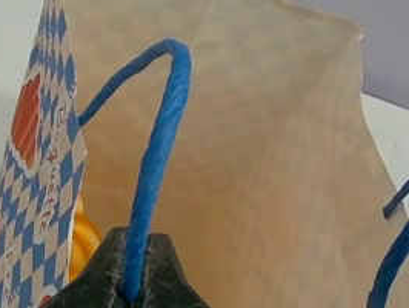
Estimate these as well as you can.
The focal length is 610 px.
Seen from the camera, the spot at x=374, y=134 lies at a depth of 28.8in.
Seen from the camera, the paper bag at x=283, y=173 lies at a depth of 13.7in.
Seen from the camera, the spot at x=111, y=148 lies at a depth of 14.8in.
